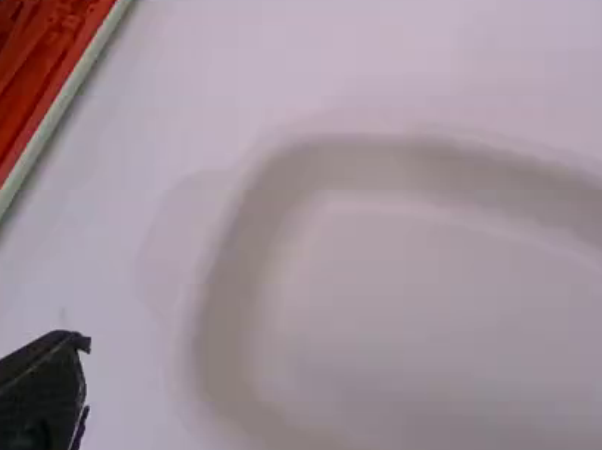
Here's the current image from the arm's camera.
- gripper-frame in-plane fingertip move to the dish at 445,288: right 36mm and down 91mm
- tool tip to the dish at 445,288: 162mm
